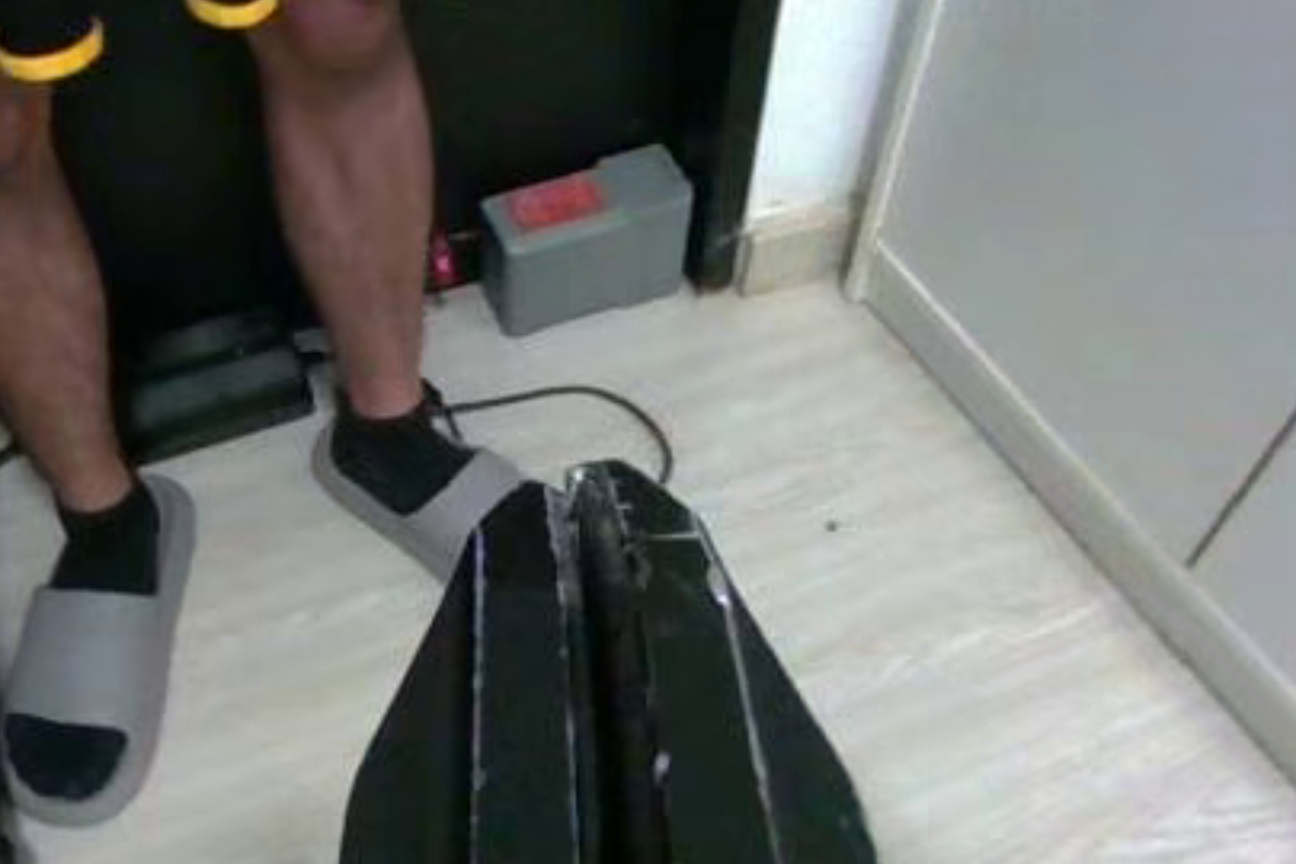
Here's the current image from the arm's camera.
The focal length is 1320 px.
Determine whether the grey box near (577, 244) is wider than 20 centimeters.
no
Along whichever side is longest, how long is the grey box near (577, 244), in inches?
7.0 inches
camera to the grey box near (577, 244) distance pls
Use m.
1.101 meters
